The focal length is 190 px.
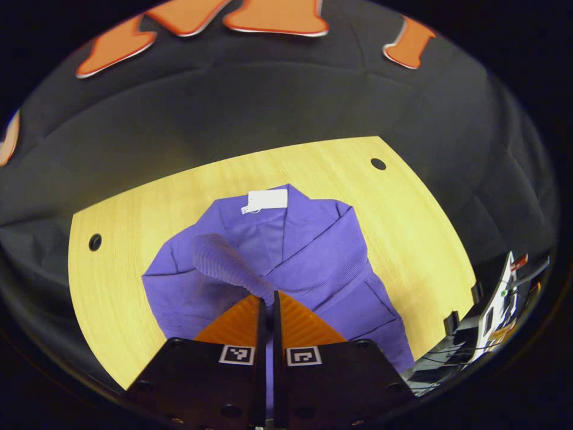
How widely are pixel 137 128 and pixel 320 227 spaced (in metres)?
0.438

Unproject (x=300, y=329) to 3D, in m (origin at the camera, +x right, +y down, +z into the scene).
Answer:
(0.009, 0.072, 0.088)

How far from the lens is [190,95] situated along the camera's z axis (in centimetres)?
22.3

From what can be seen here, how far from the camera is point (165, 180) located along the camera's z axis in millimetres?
451

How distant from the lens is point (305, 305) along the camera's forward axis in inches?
12.49

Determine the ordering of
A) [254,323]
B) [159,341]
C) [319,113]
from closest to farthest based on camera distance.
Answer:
[254,323] → [159,341] → [319,113]

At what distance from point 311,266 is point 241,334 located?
0.298m

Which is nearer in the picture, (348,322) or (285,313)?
(285,313)

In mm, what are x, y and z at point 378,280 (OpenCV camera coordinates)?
(202, 157, 354)

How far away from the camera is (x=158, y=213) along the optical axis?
404 mm

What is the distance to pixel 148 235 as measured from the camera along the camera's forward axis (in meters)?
0.371

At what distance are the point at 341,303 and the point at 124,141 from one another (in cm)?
55.6

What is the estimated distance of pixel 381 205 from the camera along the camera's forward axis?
471 millimetres

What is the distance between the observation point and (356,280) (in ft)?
1.155

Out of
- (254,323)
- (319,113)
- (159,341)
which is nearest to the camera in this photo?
(254,323)

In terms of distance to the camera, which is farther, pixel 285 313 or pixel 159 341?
pixel 159 341

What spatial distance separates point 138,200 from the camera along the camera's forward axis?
16.30 inches

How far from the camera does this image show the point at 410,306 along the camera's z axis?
0.332m

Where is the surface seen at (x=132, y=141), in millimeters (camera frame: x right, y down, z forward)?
(-291, -166, 251)

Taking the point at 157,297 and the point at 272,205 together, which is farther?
the point at 272,205

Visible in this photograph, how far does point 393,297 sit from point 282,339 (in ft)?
1.266

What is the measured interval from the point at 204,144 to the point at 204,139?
0.020 meters

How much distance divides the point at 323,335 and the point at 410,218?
1.653 ft
